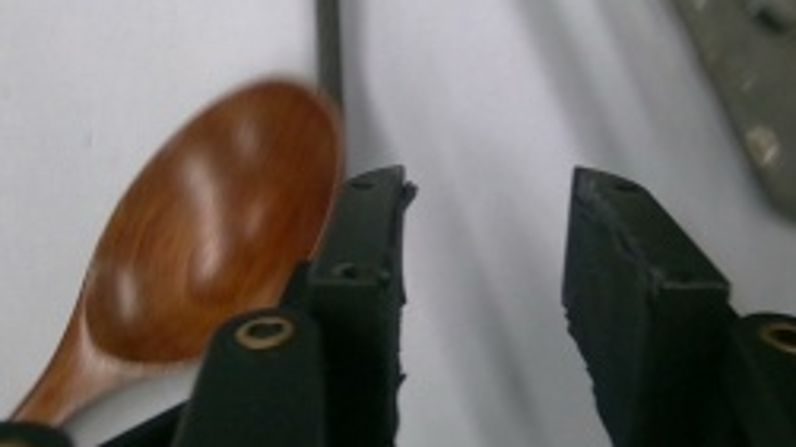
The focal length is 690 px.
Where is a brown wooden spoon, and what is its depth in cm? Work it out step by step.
Position in the image: (220, 213)
Edge pixels: (91, 401), (314, 88)
Size in the image = sqrt((314 - 91)^2 + (401 - 88)^2) = 384 px
Actual size ≈ 7.3 cm
Depth = focal length * actual size / size in the image = 690 * 7.3 / 384 = 13.1 cm
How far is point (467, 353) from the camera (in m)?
0.14
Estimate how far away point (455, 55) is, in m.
0.15
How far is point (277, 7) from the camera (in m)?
0.15
